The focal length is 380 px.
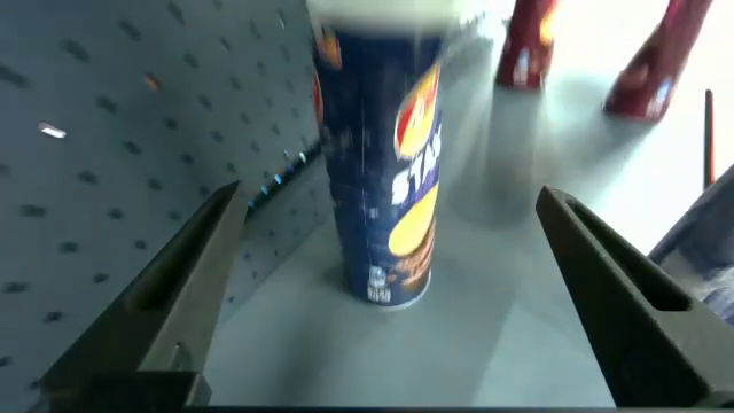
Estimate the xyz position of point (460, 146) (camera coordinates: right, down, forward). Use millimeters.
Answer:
(103, -72, 410)

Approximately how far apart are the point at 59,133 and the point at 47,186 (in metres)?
0.024

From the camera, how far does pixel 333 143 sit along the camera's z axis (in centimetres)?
17.3

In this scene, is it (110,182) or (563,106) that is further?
(563,106)

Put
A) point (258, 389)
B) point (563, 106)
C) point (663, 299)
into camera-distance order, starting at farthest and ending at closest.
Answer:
point (563, 106)
point (258, 389)
point (663, 299)

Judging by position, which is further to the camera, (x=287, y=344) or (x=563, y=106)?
(x=563, y=106)

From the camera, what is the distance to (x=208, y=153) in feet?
0.780

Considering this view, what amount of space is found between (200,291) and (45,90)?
13.5cm

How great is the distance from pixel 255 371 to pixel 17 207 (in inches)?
6.40

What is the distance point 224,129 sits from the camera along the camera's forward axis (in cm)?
24.3

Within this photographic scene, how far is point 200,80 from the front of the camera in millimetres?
217

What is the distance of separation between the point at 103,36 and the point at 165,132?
2.13 inches

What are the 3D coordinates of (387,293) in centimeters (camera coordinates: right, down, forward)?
(1.4, 5.6, 25.7)

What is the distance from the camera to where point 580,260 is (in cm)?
10.0

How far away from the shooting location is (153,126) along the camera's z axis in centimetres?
20.0

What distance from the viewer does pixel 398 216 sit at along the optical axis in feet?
0.653

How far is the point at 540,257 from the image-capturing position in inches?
12.28

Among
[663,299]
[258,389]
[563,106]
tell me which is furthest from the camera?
[563,106]

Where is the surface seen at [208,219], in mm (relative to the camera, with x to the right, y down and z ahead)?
(-44, 2, 103)

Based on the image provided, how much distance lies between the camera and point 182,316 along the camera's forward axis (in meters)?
0.080

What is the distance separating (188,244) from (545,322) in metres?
0.260

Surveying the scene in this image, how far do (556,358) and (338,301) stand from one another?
158 mm

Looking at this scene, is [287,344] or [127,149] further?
[287,344]
